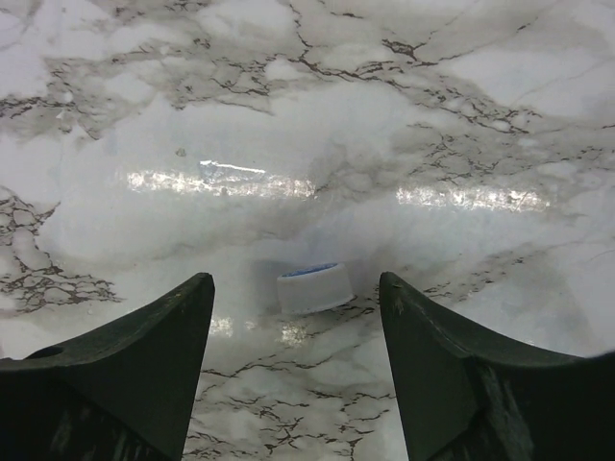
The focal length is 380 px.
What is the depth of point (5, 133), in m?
0.189
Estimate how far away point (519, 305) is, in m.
0.164
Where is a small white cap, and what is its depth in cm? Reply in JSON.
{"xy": [317, 288], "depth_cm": 17.4}
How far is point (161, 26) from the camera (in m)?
0.172
